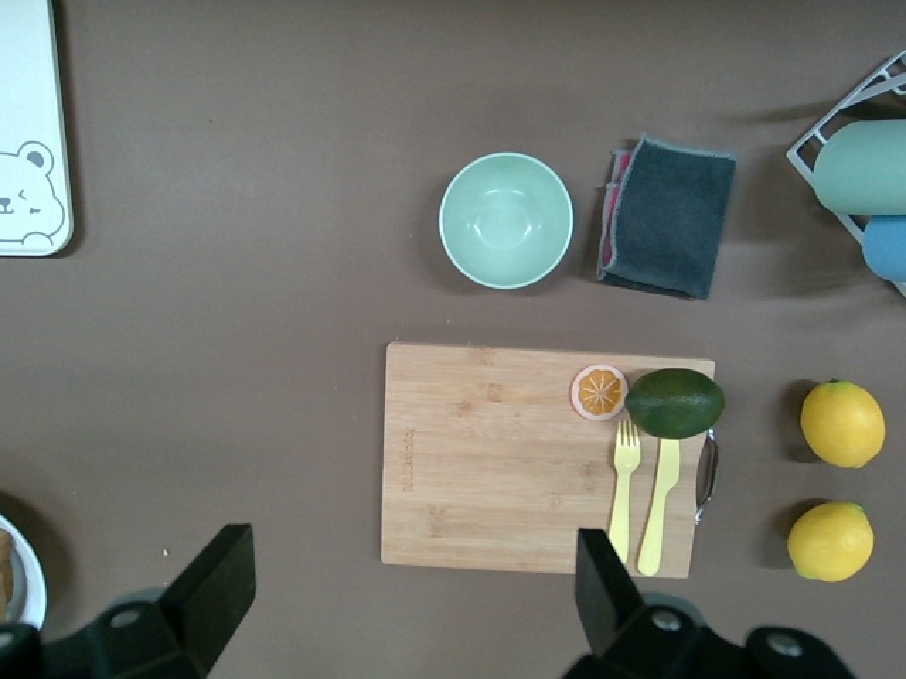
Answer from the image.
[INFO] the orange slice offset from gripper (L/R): 16 centimeters right
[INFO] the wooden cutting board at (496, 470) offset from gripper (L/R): 6 centimeters right
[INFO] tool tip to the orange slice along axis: 38 centimeters
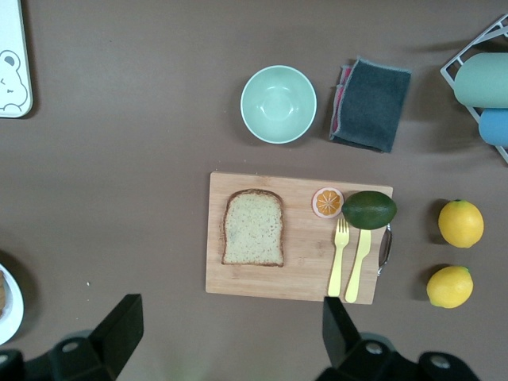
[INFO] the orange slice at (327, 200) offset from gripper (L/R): 14 centimeters right
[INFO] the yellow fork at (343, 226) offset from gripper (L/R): 17 centimeters right
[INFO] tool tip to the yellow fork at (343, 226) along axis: 39 centimeters
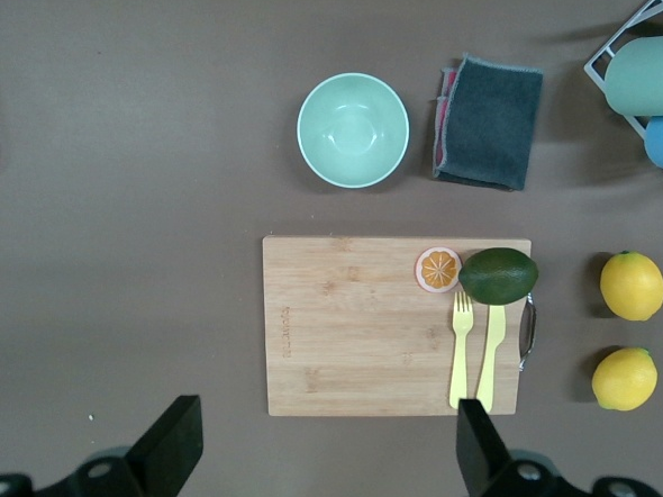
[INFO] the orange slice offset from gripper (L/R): 11 centimeters right
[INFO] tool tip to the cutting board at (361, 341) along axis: 38 centimeters
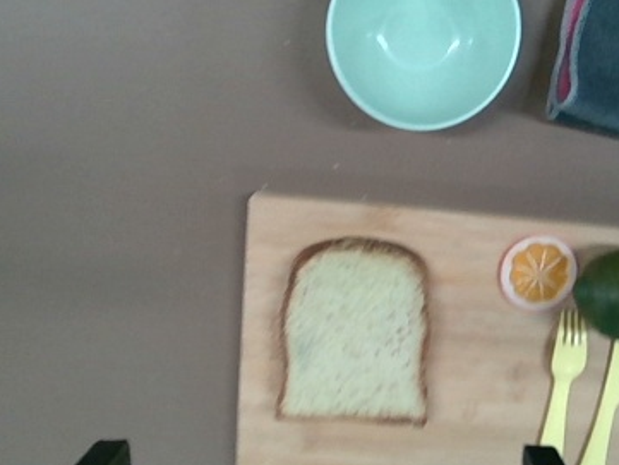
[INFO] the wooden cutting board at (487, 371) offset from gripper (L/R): 10 centimeters right
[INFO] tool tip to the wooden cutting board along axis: 34 centimeters
